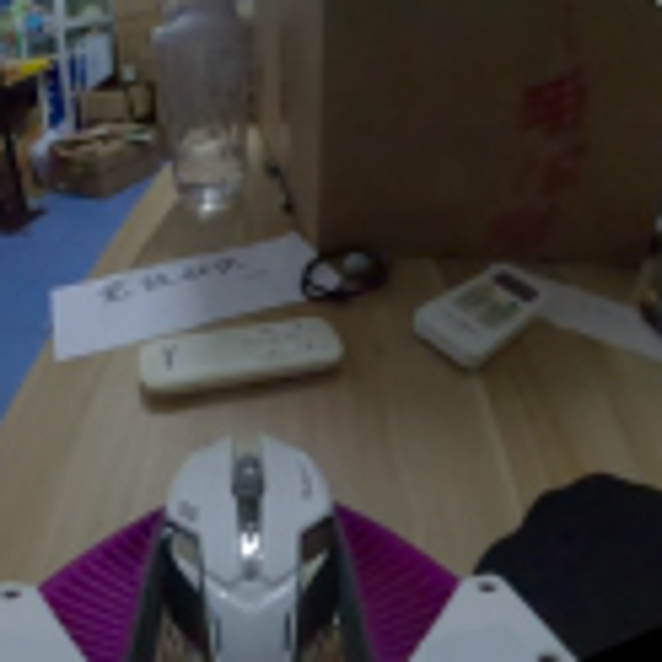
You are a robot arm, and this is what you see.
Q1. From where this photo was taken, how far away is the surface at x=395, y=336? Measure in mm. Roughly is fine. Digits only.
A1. 317

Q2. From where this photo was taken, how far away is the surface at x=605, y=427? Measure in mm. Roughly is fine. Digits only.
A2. 265

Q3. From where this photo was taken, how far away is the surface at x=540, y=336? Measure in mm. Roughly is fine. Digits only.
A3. 334

